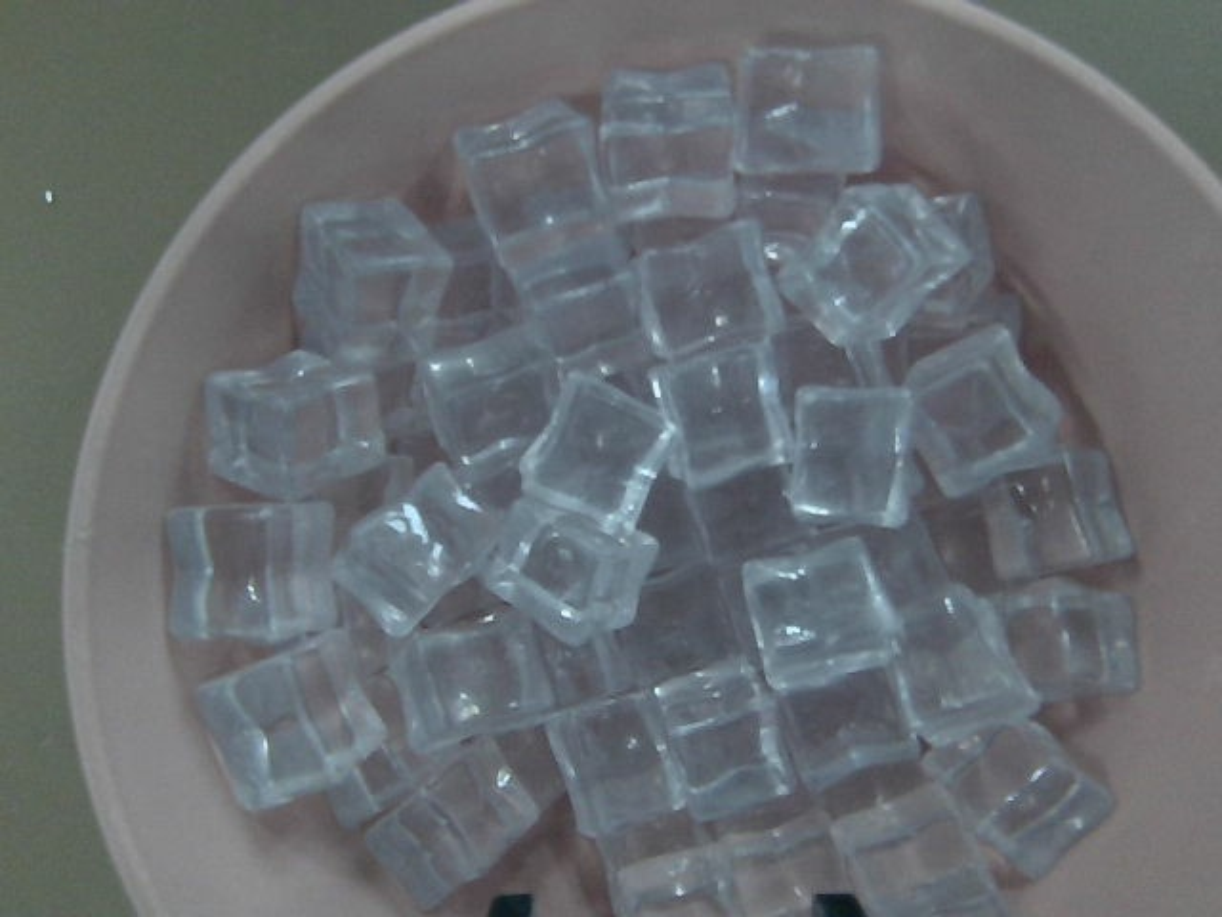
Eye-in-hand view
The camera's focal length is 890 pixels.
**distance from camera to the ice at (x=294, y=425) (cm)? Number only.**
15.7

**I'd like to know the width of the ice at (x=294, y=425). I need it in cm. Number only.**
2.9

